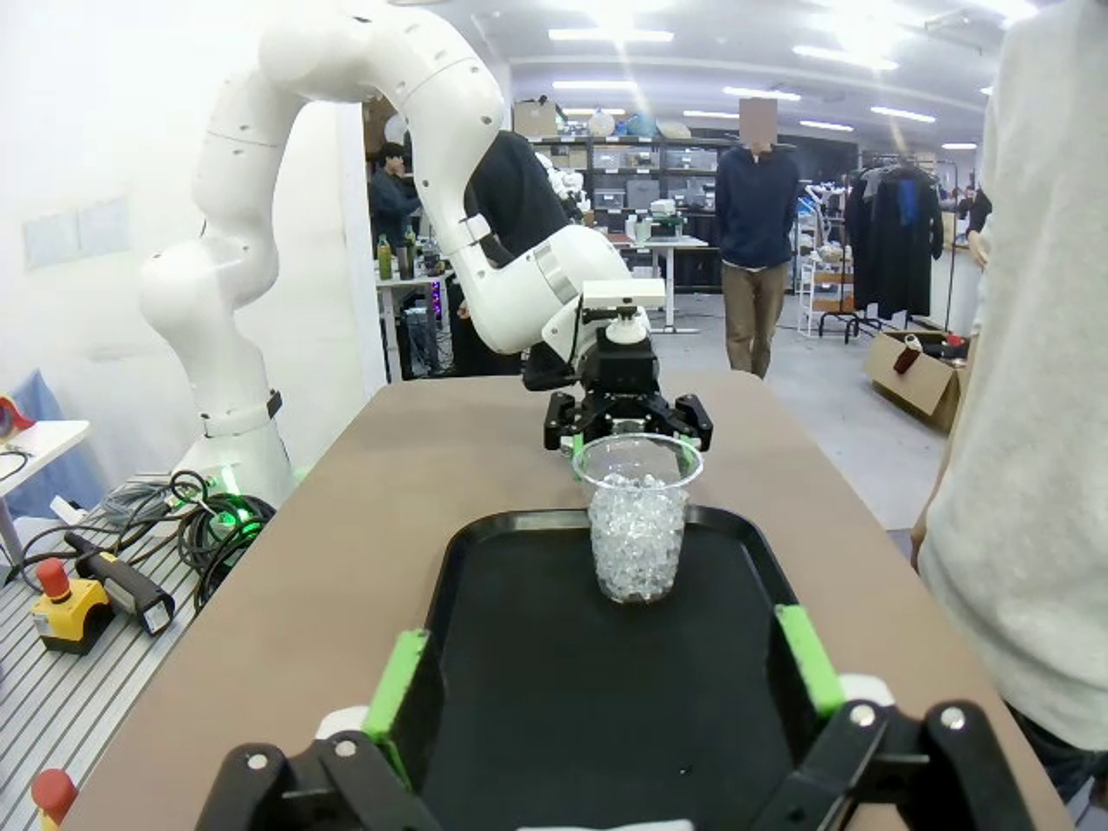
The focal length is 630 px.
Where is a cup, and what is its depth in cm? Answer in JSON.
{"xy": [637, 515], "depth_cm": 39.0}
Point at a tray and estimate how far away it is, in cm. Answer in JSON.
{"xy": [520, 657], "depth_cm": 39.1}
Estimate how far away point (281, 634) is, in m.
0.419
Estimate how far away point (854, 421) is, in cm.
289.1
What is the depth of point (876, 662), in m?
0.344
